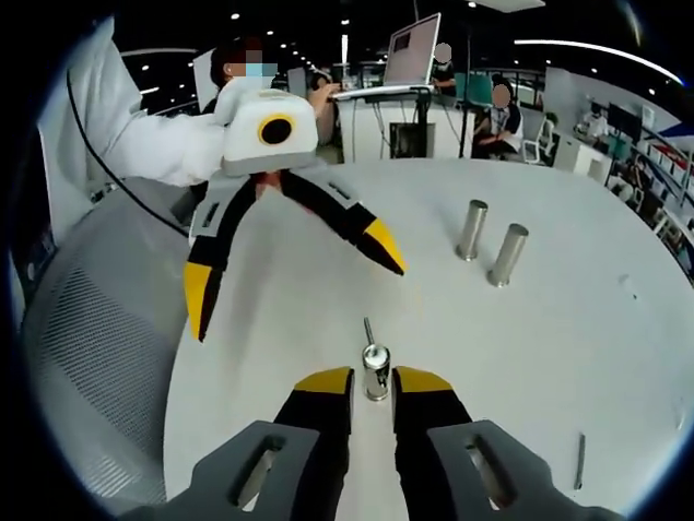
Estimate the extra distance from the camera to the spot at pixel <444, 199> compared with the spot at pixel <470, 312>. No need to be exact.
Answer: about 15 centimeters
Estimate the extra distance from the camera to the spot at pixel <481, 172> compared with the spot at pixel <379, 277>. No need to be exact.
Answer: about 19 centimeters
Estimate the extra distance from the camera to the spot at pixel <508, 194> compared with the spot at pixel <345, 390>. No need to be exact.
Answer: about 25 centimeters
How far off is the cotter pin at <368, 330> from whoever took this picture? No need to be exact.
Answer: about 18 centimeters
